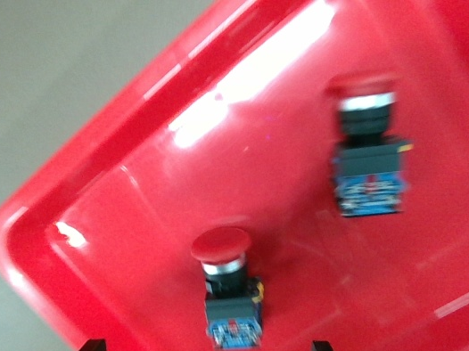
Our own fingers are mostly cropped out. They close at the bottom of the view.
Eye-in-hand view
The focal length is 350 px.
> To reach the red tray at (220, 137), how far do I go left or right, up or down, forward or back?
[A] right 3 millimetres, down 108 millimetres, forward 65 millimetres [B] right 3 millimetres, up 108 millimetres, forward 65 millimetres
[B]
> To reach the red-capped button at (220, 245), how far do I go left or right, up or down, forward or back?
[A] right 3 millimetres, up 41 millimetres, forward 53 millimetres [B] right 3 millimetres, down 41 millimetres, forward 53 millimetres
[A]
